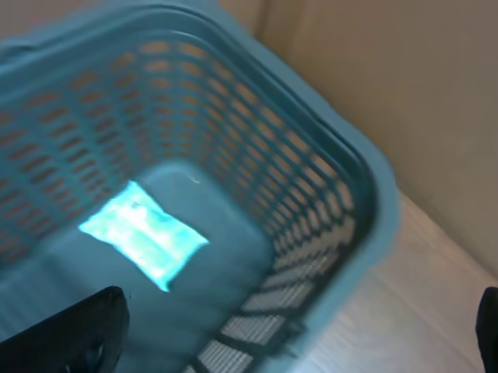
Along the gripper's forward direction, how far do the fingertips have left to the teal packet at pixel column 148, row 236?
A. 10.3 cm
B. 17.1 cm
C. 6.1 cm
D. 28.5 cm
D
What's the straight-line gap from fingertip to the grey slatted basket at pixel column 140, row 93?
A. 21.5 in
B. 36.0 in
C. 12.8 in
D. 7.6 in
C
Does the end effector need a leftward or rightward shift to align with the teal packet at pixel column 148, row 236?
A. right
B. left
B
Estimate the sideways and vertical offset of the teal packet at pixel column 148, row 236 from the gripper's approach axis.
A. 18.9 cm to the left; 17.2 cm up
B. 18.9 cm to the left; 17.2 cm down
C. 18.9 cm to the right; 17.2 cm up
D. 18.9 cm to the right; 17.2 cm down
B
